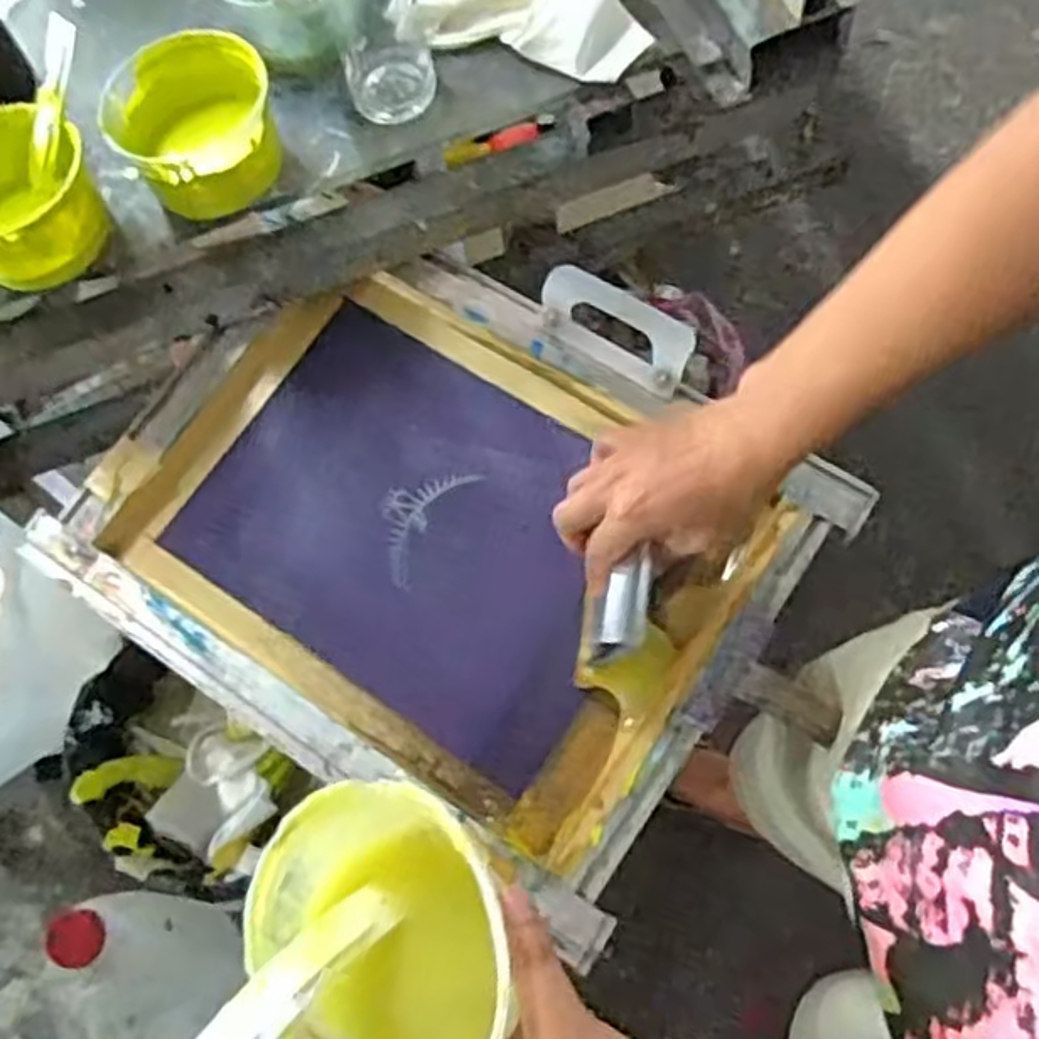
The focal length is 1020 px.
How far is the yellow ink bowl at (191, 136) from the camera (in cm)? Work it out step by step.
Opposite edges: (195, 28), (195, 221)
Physical size ≈ 13.5 cm
Apparent size = 221 - 28 = 193 px
Distance = focal length · physical size / apparent size = 1020 · 13.5 / 193 = 71.3 cm
